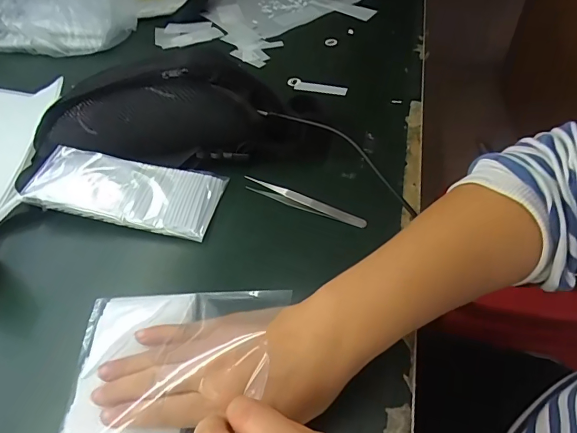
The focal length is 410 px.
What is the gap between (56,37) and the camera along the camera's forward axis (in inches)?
25.40

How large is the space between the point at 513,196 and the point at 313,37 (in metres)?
0.46

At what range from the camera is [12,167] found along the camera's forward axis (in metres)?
0.47

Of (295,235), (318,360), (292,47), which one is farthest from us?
(292,47)

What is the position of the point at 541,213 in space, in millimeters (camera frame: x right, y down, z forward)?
(169, -2, 275)

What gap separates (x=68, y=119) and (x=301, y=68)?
320 millimetres

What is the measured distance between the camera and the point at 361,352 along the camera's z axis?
25.9cm

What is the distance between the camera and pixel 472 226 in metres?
0.28

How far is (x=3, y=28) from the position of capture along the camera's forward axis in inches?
25.78

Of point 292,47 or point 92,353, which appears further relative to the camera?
point 292,47

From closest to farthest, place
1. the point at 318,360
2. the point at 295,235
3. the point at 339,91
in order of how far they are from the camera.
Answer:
1. the point at 318,360
2. the point at 295,235
3. the point at 339,91

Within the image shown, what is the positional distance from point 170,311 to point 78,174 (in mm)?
200

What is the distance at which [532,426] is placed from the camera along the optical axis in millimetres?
302

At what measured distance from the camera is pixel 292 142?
45.5 centimetres

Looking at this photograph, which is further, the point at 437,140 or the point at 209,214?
the point at 437,140

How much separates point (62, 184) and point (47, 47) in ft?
1.14

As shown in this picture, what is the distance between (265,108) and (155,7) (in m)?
0.42

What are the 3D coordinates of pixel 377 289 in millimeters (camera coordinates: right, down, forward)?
(57, 47, 268)

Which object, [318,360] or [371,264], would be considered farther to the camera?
[371,264]

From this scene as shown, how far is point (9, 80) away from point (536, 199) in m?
0.75

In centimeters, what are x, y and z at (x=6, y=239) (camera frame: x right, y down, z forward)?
(-28.8, 2.4, 42.3)

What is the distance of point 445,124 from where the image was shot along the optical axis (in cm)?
156.9

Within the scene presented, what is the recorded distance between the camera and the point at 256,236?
1.287 feet
